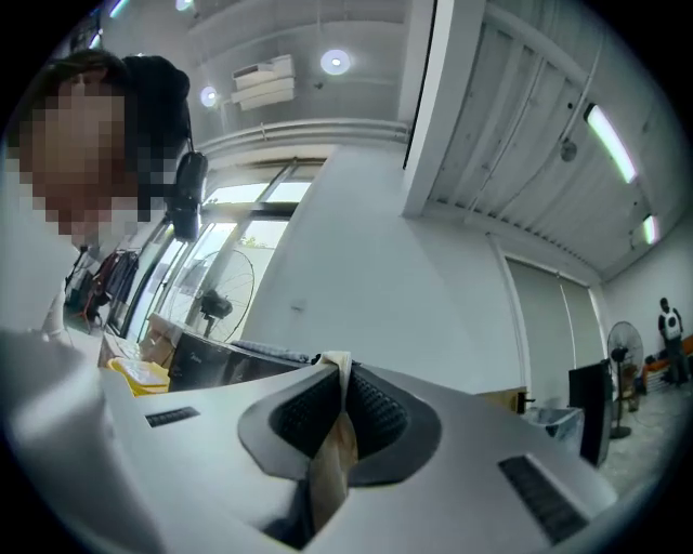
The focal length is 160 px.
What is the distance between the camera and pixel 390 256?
1380 millimetres

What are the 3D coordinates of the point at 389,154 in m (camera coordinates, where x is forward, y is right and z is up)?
(2.494, 0.815, 2.357)

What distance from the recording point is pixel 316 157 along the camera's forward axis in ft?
9.754

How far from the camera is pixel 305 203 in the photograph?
1730mm

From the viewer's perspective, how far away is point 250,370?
11.41 inches

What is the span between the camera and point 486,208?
1.488 m

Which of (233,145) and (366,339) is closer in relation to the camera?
(366,339)

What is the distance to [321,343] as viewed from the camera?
1.053m

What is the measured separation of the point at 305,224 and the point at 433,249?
1.275m

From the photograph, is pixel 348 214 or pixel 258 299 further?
pixel 348 214

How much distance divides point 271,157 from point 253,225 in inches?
91.03

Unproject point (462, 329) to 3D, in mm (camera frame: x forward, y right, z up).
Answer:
(1078, 912, -365)

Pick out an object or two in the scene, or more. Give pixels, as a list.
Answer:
- cloth [331, 456]

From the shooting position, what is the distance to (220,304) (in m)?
0.930

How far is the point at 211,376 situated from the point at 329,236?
1.379m

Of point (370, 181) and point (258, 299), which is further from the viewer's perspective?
point (370, 181)

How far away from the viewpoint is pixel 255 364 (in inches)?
11.73

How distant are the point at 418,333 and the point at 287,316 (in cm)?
94.8
